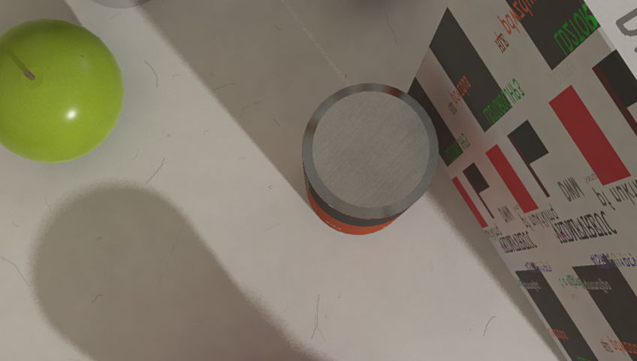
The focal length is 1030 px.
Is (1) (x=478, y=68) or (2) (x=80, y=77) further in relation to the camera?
(2) (x=80, y=77)

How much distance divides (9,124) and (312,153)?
161 mm

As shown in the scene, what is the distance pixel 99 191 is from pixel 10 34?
9.3cm

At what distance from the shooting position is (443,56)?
0.39m

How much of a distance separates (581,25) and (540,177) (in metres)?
0.12

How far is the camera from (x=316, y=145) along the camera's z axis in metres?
0.40

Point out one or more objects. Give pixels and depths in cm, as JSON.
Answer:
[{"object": "can", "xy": [367, 157], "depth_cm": 39.4}]

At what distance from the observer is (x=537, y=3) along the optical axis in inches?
10.48

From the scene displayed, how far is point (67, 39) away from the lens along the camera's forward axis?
47.7cm

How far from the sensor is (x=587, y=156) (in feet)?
0.98

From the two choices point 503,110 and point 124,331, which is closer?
point 503,110

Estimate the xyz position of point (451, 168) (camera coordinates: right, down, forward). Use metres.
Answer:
(0.066, -0.006, 0.509)

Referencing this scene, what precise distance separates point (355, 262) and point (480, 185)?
8.8 cm

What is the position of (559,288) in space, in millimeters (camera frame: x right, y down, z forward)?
(103, 46, 439)

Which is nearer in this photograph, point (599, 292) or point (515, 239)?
point (599, 292)

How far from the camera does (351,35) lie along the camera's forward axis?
53.6 cm

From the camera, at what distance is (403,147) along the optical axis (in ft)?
1.29

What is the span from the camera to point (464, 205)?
0.53 m
